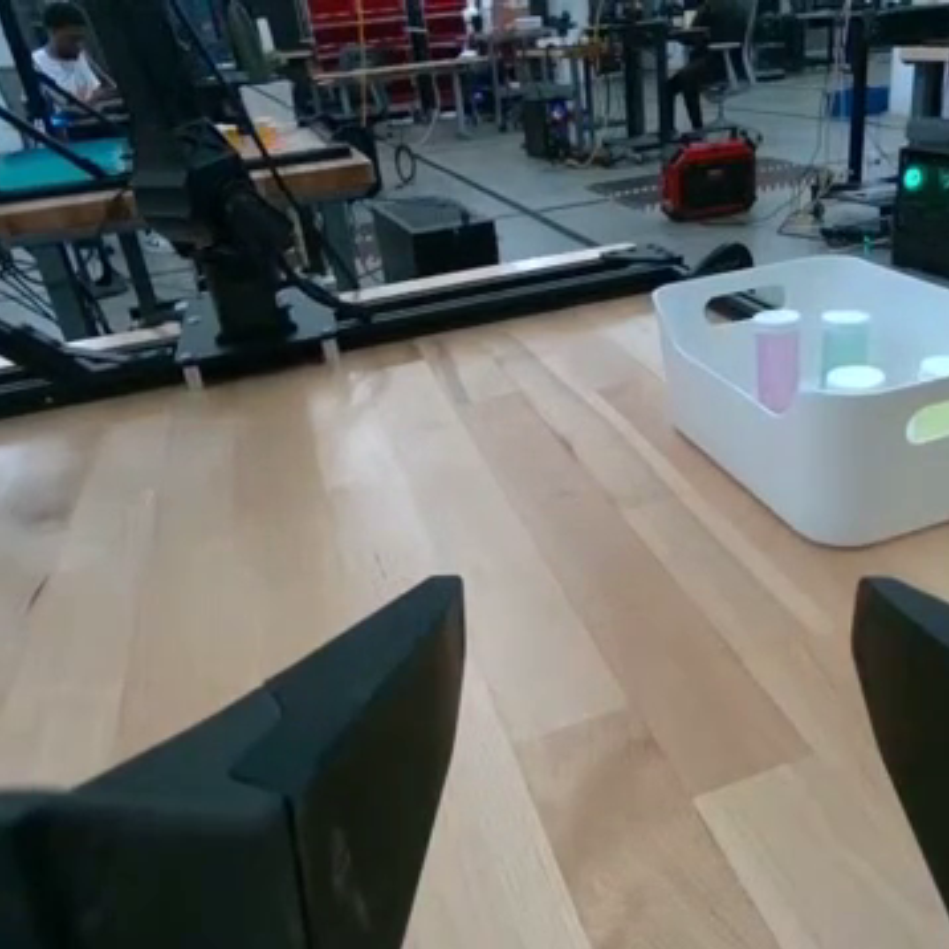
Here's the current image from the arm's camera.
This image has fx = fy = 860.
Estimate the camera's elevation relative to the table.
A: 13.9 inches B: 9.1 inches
B
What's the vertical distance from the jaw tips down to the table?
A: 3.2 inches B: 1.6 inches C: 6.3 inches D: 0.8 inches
C
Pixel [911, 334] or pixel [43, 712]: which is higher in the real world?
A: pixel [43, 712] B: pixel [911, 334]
B
